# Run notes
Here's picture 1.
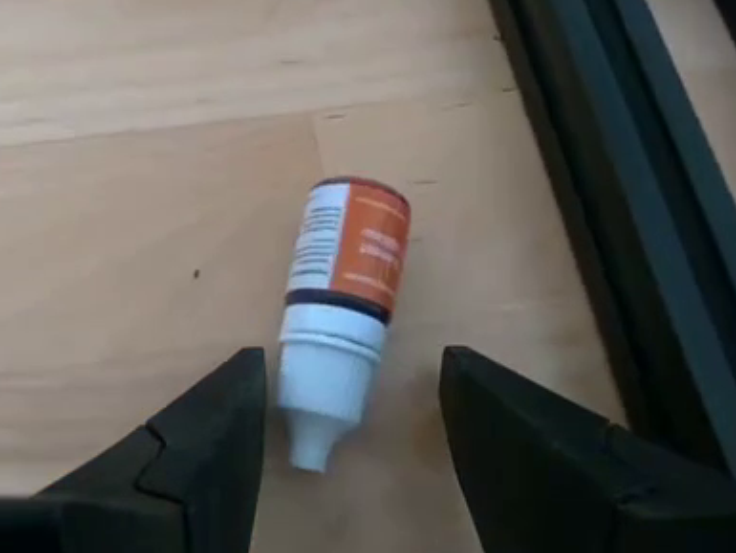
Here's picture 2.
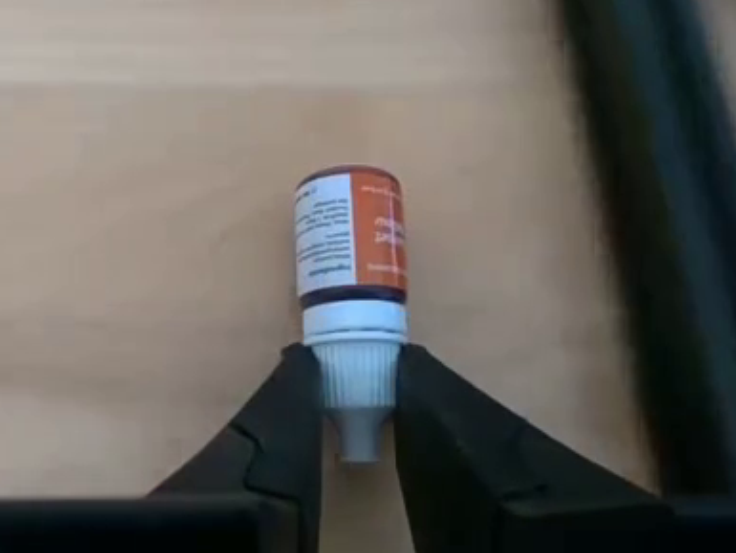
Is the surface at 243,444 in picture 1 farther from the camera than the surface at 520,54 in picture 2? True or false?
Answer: false
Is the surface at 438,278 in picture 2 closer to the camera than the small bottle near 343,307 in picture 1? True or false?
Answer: false
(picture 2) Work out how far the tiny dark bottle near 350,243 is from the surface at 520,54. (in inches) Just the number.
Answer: 2.8
